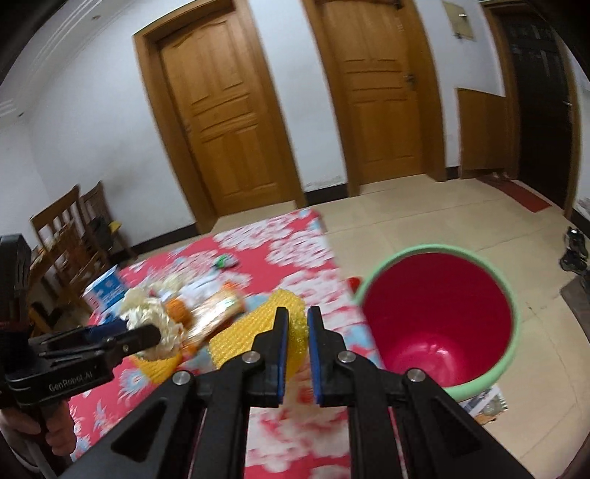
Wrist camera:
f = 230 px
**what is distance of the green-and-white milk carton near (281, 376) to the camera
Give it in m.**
not in this picture

**Find the distance between the red bin near (437, 317) and the camera. Give it in m.**
about 0.38 meters

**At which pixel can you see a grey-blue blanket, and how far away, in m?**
can't see any grey-blue blanket

